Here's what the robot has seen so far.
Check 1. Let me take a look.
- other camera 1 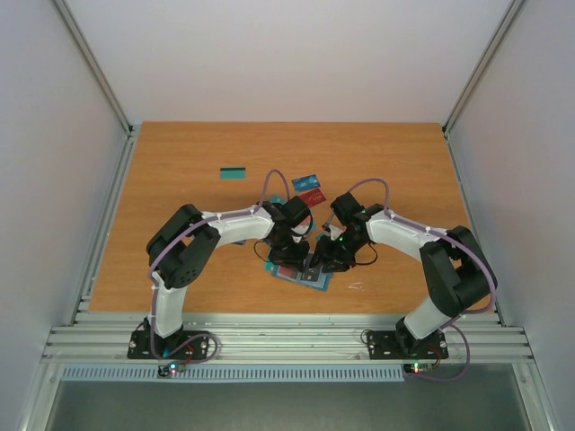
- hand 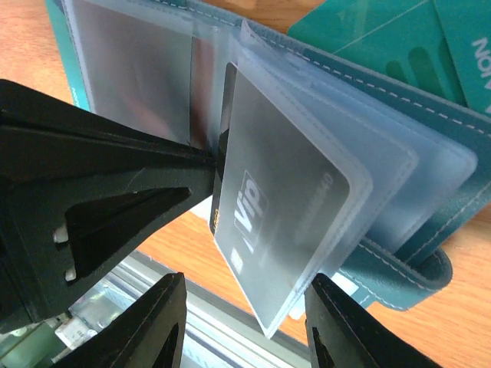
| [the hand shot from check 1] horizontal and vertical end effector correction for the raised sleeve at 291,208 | right: 12mm, up: 31mm |
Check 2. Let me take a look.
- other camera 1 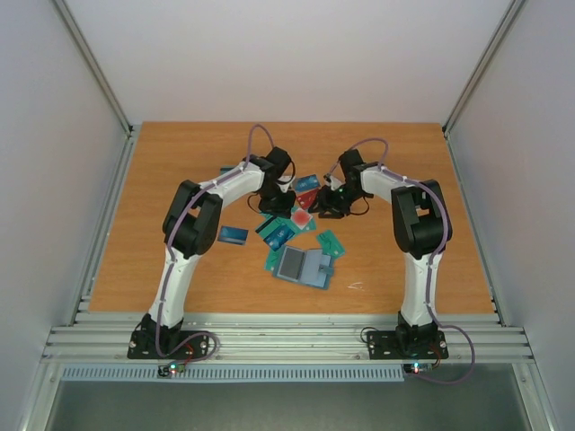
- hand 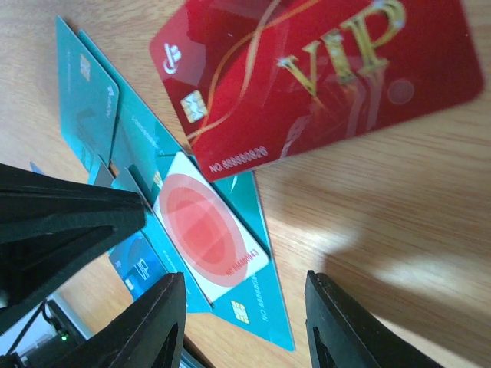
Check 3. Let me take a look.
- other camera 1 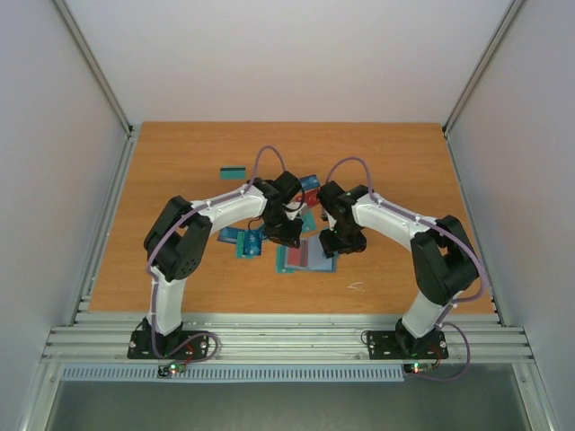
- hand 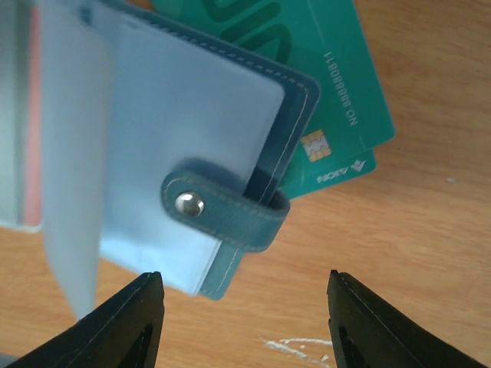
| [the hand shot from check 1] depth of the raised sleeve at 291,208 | 81mm |
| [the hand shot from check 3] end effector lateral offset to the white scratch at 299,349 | right: 31mm |
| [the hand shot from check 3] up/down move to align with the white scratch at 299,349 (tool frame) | down: 88mm |
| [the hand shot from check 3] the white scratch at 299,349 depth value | 171mm |
